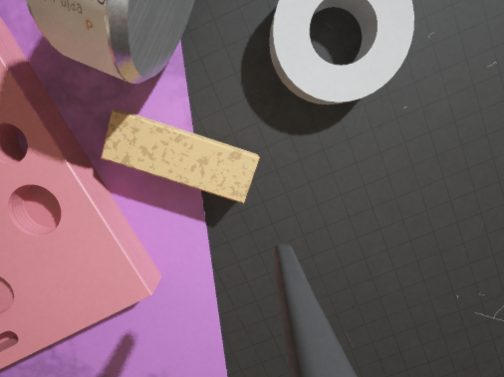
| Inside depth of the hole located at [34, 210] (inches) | 0.5 in |
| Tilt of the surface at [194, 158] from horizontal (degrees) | 0 deg |
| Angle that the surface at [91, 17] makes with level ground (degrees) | 43 deg |
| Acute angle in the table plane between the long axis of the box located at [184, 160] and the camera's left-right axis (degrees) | 19 deg |
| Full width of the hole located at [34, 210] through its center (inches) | 1.1 in |
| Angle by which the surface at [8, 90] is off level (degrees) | 0 deg |
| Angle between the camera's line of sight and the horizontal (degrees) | 78 deg |
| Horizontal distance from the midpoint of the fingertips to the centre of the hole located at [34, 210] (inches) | 2.8 in |
